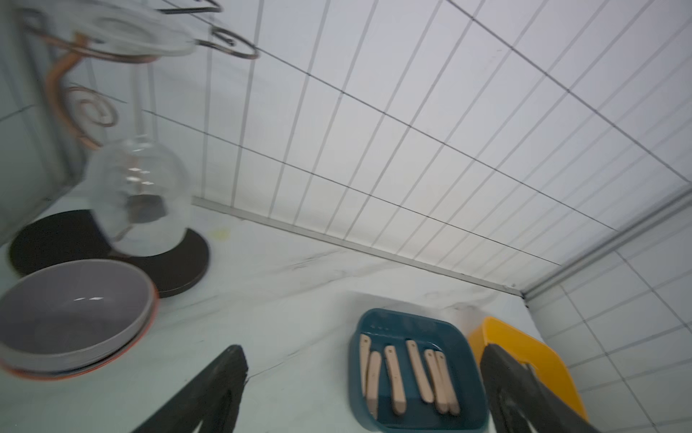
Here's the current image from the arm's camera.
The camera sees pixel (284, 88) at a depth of 38.6 cm.
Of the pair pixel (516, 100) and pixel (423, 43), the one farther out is pixel (516, 100).
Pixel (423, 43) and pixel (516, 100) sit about 20.1 cm from each other.
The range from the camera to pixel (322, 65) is 36.9 cm.
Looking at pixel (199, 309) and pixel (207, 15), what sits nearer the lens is pixel (207, 15).
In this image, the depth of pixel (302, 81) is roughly 38.1 cm.
